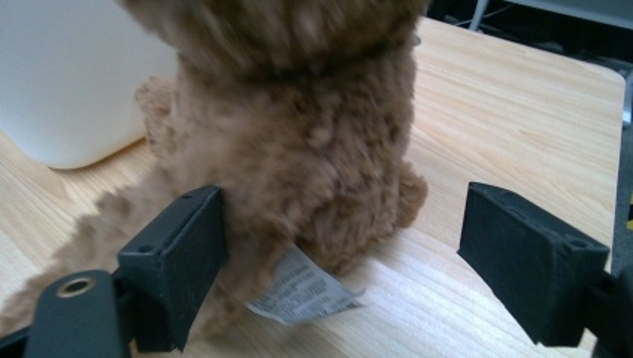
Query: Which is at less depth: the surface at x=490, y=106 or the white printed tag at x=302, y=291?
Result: the white printed tag at x=302, y=291
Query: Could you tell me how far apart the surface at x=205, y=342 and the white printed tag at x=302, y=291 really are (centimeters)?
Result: ~7.8 cm
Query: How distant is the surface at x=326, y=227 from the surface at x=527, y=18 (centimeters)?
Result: ~218.1 cm
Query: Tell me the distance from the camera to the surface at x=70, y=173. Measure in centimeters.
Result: ~24.6 cm
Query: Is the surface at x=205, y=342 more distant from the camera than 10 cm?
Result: yes
